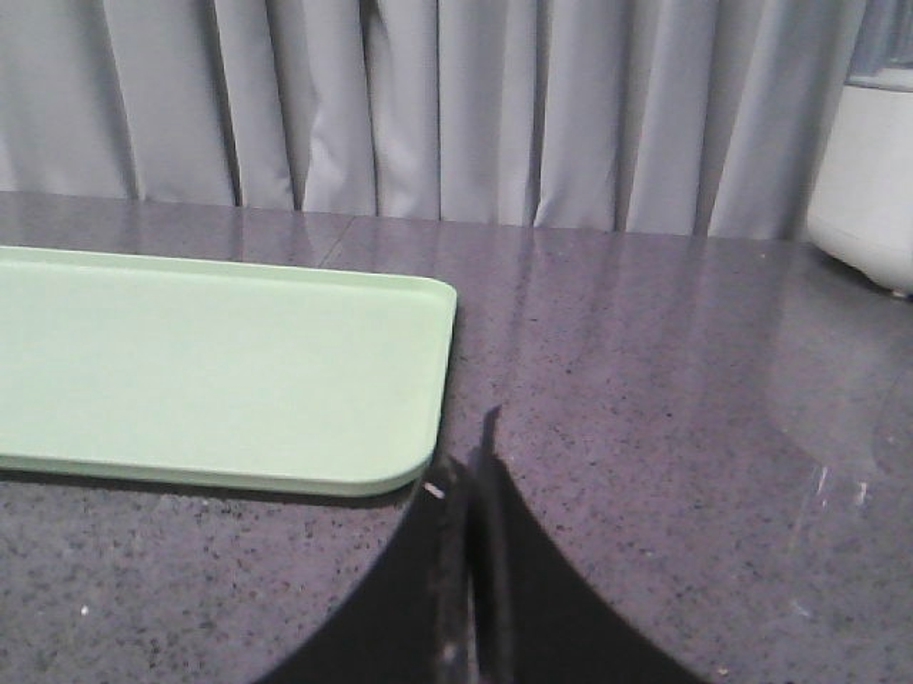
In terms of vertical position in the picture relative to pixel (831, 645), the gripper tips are further up.
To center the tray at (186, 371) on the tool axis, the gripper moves 15 cm to the left and 9 cm down.
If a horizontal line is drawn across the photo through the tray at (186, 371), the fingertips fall below it.
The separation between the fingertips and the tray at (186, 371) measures 31 cm.
